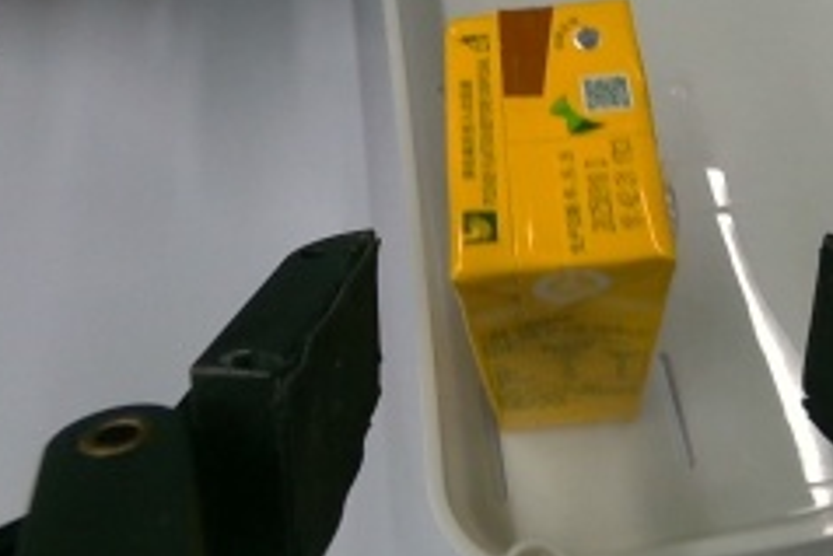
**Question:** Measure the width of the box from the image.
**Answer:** Roughly 4.0 cm

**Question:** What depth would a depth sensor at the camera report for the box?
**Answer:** Roughly 14.0 cm

